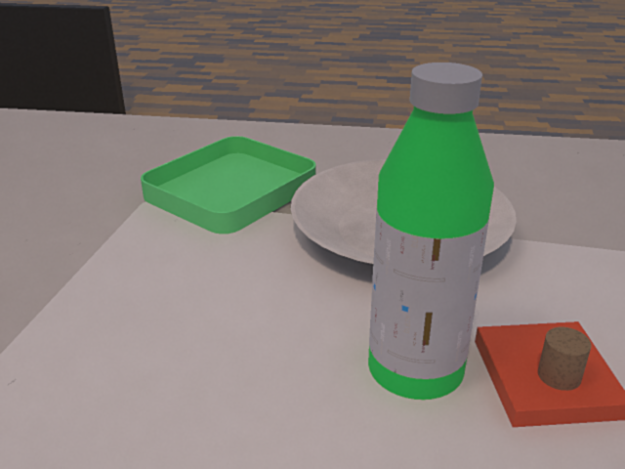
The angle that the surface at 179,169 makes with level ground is 89 degrees.
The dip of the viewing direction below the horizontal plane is 31 degrees.
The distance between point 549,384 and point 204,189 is 32.2 centimetres.
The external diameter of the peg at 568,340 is 2.2 centimetres.
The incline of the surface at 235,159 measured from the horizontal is 0 degrees.
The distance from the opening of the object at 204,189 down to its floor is 1.6 centimetres.
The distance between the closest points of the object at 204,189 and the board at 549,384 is 19.8 centimetres.
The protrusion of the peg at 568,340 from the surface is 2.4 centimetres.
